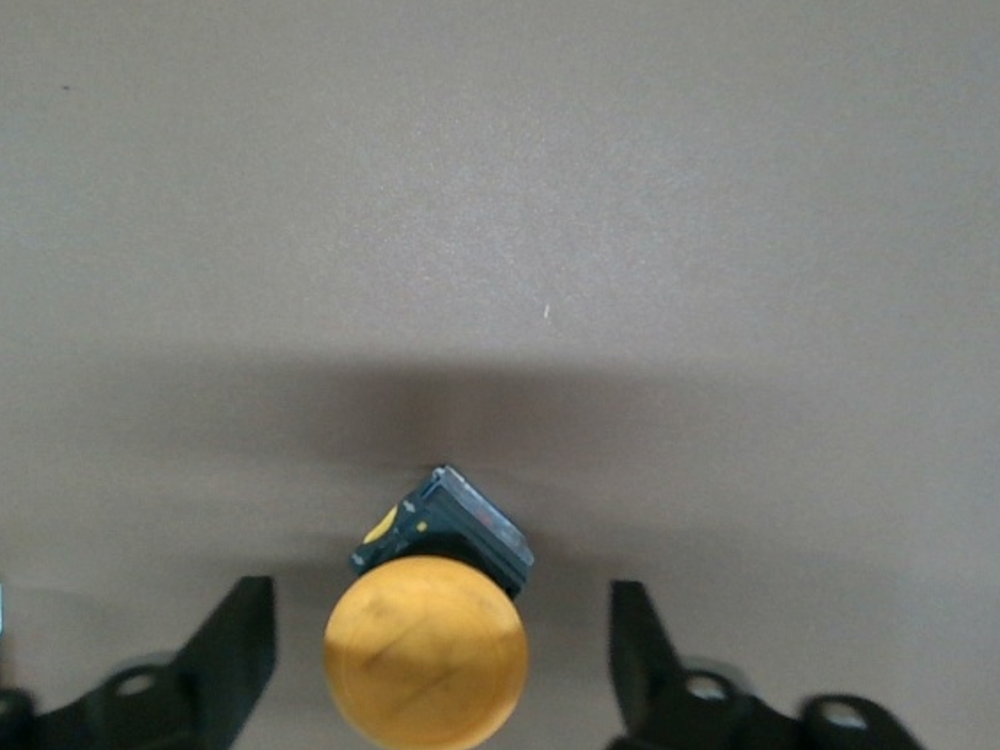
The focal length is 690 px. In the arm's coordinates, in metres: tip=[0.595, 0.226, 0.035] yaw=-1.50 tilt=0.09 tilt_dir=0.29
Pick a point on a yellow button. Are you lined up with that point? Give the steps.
Yellow button: at (426, 656)
Spot straight below the gripper: (448, 607)
Gap right in the image ~ -0.002 m
Gap up in the image ~ 0.006 m, ignoring height (the point only appears below the landing spot because of the viewpoint)
Image right, in the arm's axes = (cos(yaw), sin(yaw)) = (cos(-1.50), sin(-1.50)) = (0.071, -0.997)
Image up, in the arm's axes = (-sin(yaw), cos(yaw)) = (0.997, 0.071)
Move = gap right * image right + gap up * image up = -0.002 * (0.071, -0.997) + 0.006 * (0.997, 0.071) = (0.006, 0.002) m
Target = tip + move = (0.595, 0.226) + (0.006, 0.002) = (0.601, 0.228) m
Distance to move = sqrt(0.006**2 + 0.002**2) = 0.006 m
Lined up (within 0.02 m)? 0.006 < 0.02, so yes
